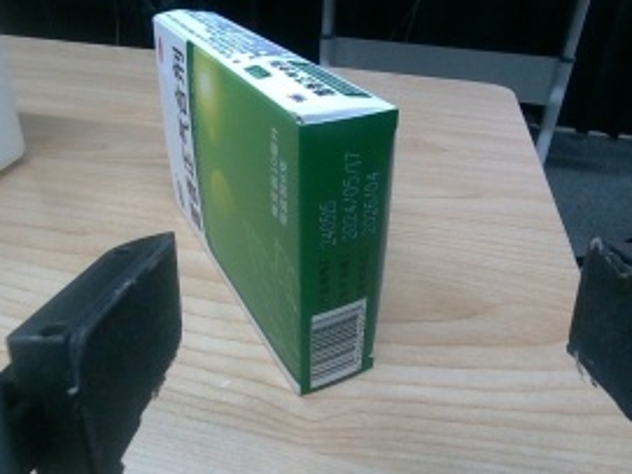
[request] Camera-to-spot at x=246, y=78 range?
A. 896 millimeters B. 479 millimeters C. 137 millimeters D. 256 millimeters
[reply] C
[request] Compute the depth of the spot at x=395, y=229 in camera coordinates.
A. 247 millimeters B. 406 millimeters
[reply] A
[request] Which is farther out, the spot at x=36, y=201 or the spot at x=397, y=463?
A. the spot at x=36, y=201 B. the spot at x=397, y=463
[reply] A
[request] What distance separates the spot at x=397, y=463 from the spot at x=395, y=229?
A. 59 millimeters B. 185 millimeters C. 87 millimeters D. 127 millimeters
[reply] D
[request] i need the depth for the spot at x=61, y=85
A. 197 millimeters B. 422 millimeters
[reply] B
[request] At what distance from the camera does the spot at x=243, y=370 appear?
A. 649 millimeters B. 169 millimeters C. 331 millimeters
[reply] B
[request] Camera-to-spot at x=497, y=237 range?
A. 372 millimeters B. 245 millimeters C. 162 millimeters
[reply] B
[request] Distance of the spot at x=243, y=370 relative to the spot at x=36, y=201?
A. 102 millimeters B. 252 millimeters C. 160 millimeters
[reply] C
